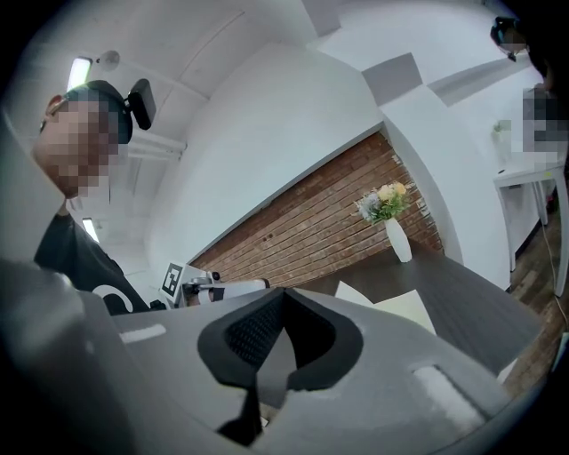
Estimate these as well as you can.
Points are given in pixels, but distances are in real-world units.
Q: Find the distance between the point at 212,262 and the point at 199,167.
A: Roughly 111.9 centimeters.
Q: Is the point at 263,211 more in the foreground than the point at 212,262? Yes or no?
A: Yes.
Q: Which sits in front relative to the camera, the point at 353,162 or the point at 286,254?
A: The point at 353,162.
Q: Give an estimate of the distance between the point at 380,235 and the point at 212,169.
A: Roughly 151.7 centimeters.
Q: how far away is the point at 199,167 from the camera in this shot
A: Roughly 128.8 centimeters.
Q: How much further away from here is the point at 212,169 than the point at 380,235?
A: Roughly 45.3 centimeters.
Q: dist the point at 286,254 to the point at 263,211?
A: Roughly 39.5 centimeters.
